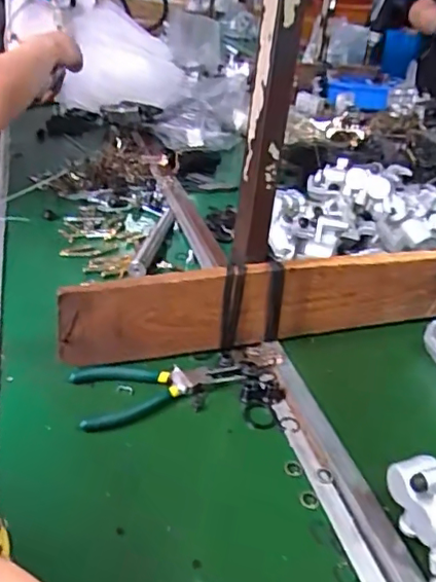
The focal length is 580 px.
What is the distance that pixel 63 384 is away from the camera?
0.558m

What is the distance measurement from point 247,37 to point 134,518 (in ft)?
8.281

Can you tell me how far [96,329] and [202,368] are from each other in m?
0.113

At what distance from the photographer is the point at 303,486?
495 millimetres

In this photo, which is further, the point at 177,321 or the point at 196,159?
the point at 196,159

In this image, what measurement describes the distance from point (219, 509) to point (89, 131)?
96.6 cm

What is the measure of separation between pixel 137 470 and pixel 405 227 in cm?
43.3

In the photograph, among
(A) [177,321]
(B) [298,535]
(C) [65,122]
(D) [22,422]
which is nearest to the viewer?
(B) [298,535]

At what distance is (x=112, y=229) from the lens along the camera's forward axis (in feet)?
2.771

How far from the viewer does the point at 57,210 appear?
2.882ft

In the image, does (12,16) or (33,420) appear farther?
(12,16)

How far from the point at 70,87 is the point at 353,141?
2.124ft

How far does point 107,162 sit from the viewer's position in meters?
1.046

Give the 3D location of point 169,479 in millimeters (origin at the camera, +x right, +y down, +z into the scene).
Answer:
(-40, 155, 489)

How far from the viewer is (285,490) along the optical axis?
491 mm

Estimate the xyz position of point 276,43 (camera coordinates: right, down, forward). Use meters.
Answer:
(0.048, -0.206, 0.469)

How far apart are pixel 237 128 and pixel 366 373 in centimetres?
74.4

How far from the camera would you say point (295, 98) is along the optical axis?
1.464m

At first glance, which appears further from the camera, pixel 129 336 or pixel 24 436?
pixel 129 336

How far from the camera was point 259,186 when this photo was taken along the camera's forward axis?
1.832 ft

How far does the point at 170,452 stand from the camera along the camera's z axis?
1.674 feet

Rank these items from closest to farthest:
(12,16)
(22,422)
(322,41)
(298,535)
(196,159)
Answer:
(298,535), (22,422), (196,159), (12,16), (322,41)

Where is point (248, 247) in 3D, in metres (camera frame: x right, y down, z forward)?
(0.033, -0.049, 0.639)
